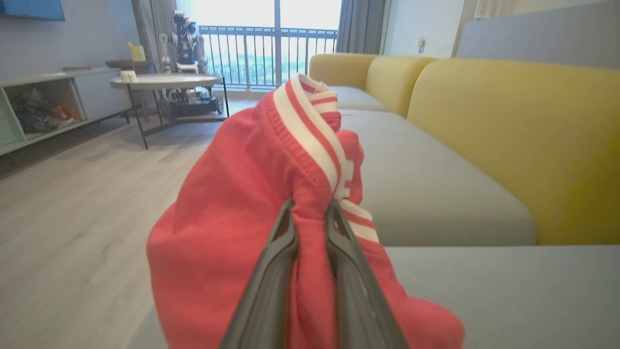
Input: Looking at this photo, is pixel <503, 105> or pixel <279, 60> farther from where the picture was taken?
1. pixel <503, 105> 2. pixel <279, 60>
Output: 2.
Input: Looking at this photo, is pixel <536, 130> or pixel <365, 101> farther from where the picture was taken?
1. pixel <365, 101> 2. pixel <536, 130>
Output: 1.
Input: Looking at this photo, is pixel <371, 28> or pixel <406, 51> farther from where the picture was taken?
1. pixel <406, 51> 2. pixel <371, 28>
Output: 2.
